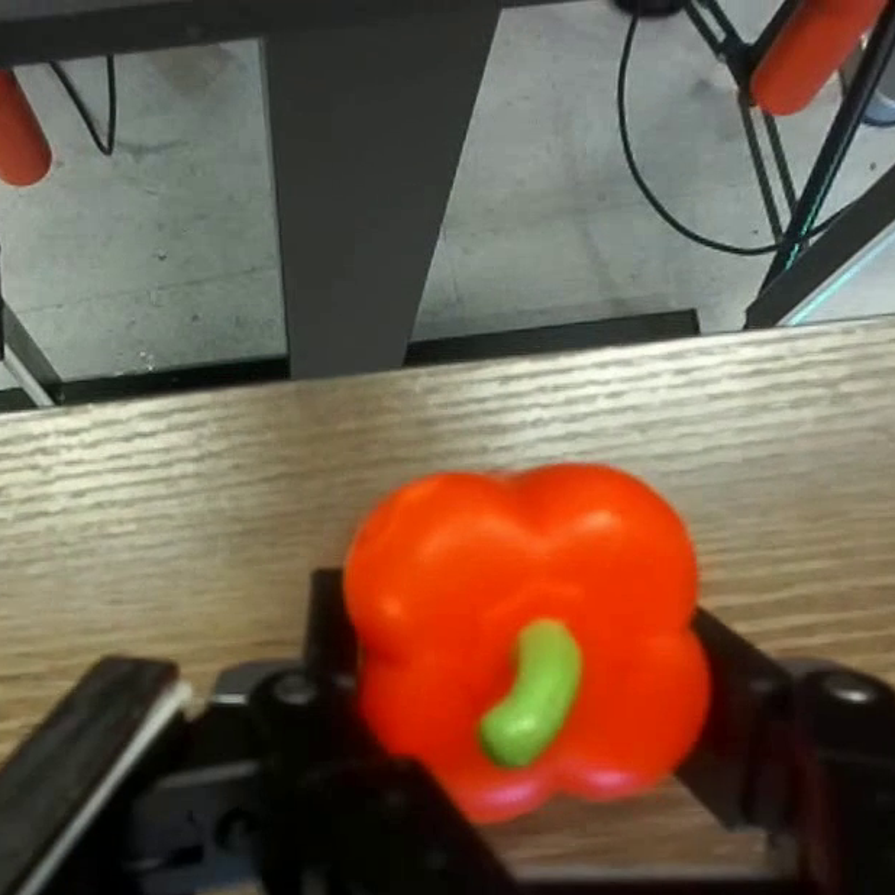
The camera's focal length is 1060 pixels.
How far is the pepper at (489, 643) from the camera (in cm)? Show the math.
True size ~ 4.4 cm
Edges: (360, 662), (693, 615)
Size in the image = sqrt((693 - 360)**2 + (662 - 615)**2) = 336 px
Depth = focal length * true size / size in the image = 1060 * 4.4 / 336 = 13.9 cm
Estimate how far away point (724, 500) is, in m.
0.20
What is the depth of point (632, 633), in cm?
13.6
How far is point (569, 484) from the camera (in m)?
0.14
